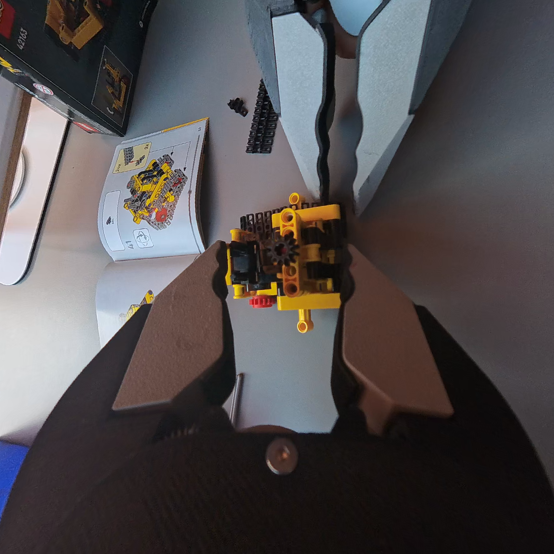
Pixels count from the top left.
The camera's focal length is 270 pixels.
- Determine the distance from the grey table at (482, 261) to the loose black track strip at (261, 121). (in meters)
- 0.182 m.
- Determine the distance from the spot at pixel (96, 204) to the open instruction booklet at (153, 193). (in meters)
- 0.090 m.
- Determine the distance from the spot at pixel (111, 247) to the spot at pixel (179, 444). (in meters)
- 0.235 m.
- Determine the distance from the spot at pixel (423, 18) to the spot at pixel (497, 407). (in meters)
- 0.136 m.
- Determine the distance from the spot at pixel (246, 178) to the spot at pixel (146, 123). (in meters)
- 0.129 m.
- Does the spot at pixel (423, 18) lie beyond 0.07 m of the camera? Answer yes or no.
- Yes.
